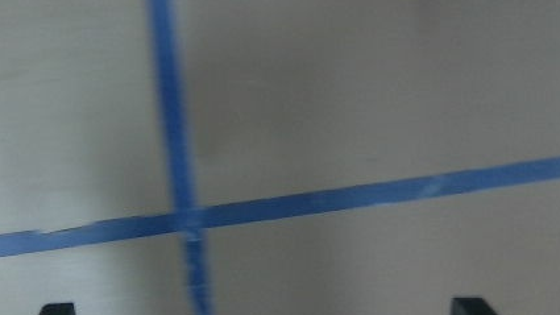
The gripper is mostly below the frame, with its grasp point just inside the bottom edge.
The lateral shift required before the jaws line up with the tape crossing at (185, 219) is 1 in to the left.
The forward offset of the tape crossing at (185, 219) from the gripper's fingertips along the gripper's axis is 4 in.
